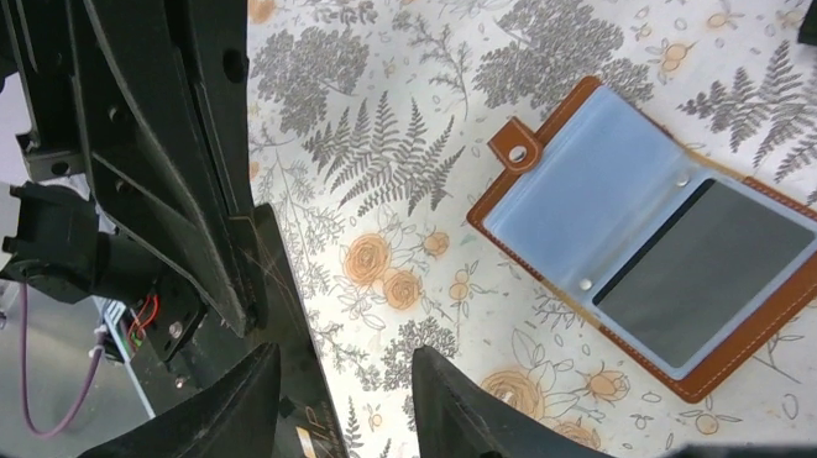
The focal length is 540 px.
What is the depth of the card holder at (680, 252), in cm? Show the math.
Physical size ≈ 14.8 cm
Edge pixels: (540, 128), (781, 325)
Size in the image = √((781 - 540)² + (325 - 128)²) = 311 px
Distance = focal length · physical size / size in the image = 540 · 14.8 / 311 = 25.7 cm
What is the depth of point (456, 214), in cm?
36.3
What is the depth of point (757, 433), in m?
0.24
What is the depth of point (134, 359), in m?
0.54
